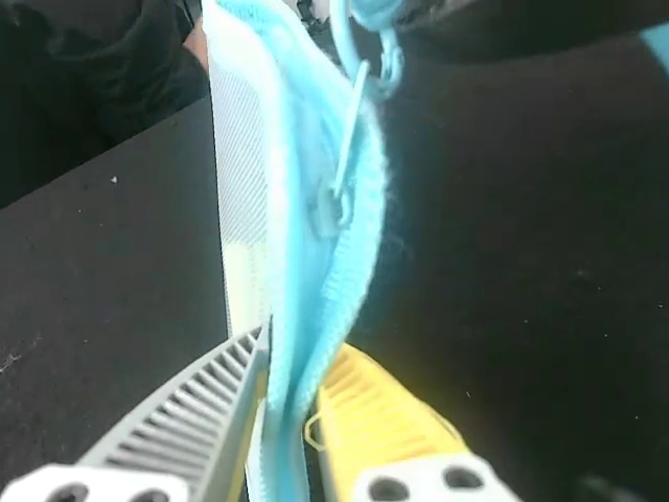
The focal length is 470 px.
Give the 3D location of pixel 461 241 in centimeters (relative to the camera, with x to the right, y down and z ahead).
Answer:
(8.4, -0.2, 28.9)

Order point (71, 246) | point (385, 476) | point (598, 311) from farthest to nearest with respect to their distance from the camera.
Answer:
1. point (71, 246)
2. point (598, 311)
3. point (385, 476)

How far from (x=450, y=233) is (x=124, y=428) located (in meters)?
0.24

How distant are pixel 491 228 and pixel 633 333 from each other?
3.61 inches

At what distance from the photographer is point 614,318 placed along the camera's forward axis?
241 millimetres

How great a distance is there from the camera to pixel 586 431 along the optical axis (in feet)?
0.71

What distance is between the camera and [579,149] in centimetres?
30.5

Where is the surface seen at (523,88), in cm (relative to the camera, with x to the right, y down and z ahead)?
(14.6, -11.4, 34.8)

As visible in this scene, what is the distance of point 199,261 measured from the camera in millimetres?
307

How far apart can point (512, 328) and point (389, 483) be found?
199 millimetres

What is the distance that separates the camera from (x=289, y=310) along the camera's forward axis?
0.11m

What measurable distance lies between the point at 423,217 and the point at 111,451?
25.2cm

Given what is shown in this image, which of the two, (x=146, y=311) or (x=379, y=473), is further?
(x=146, y=311)

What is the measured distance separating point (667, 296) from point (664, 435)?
0.229 feet

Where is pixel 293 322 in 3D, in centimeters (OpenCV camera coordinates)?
(-0.7, 1.9, 11.4)

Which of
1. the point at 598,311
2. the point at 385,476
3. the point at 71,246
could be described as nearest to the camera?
the point at 385,476

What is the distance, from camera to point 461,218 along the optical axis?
0.981 ft

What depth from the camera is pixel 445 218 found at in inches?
11.90

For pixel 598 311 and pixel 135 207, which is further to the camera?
pixel 135 207

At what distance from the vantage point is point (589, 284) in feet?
0.83

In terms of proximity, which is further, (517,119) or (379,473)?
(517,119)

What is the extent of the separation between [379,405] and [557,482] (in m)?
0.16

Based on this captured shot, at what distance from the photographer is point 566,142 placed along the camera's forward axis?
1.020 feet
